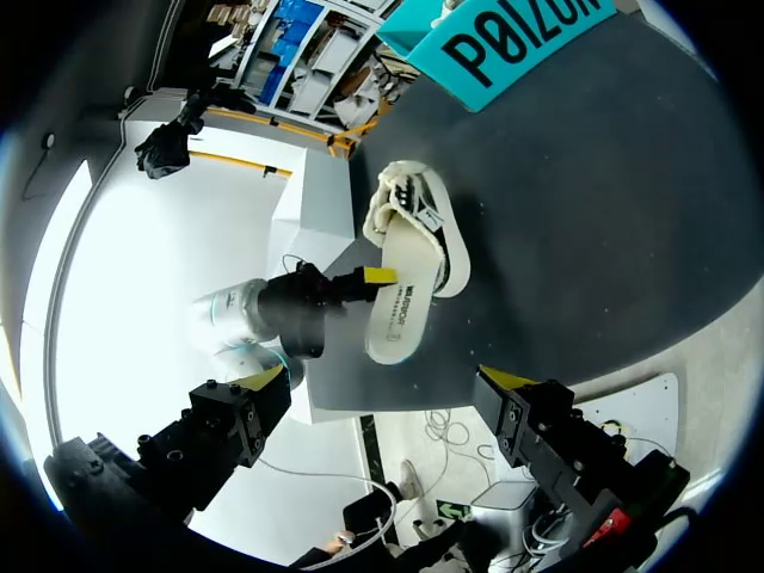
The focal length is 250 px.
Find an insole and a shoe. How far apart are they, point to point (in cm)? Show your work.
Insole: pixel (401, 305), depth ≈ 29.2 cm
Shoe: pixel (410, 486), depth ≈ 125.9 cm
Difference across the image ≈ 132.1 cm
Depth difference = 125.9 - 29.2 = 96.7 cm
Total distance = sqrt(difference across the image^2 + depth difference^2) = sqrt(132.1^2 + 96.7^2) = 163.7 cm
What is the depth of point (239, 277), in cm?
153.4
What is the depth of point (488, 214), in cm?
30.8
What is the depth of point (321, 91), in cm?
172.7
